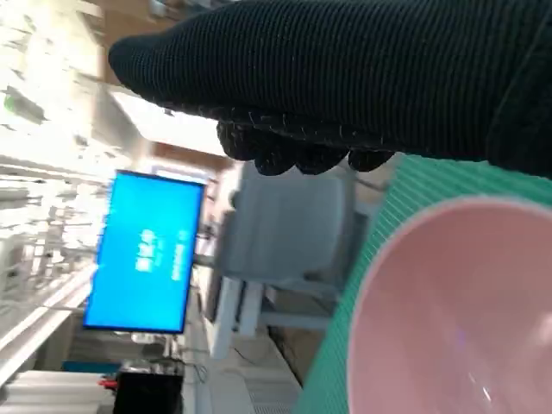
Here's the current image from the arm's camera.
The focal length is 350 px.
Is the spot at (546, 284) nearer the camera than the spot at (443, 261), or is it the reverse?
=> the spot at (546, 284)
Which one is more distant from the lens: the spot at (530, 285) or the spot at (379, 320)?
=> the spot at (379, 320)
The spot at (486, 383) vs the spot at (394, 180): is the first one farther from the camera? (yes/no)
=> no
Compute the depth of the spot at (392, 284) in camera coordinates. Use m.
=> 0.23 m
